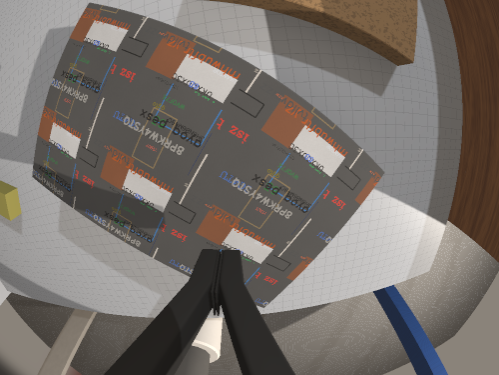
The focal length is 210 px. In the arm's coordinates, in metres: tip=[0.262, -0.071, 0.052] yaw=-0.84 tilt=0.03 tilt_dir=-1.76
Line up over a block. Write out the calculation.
Block: at (5, 197)
Where the gripper would land: (224, 236)
Offset right in the image ≈ -0.293 m
Offset up in the image ≈ 0.016 m
Image right, in the arm's axes = (cos(yaw), sin(yaw)) = (cos(-0.84), sin(-0.84)) = (0.667, -0.745)
Image up, in the arm's axes = (-sin(yaw), cos(yaw)) = (0.745, 0.667)
Move = offset right × image right + offset up × image up = -0.293 × (0.667, -0.745) + 0.016 × (0.745, 0.667) = (-0.184, 0.229) m
New position = tip + move = (0.262, -0.071) + (-0.184, 0.229) = (0.078, 0.158) m
Length of the move = √((-0.184)² + 0.229²) = 0.294 m
Lined up already (within 0.02 m)? 0.294 ≥ 0.02, so no
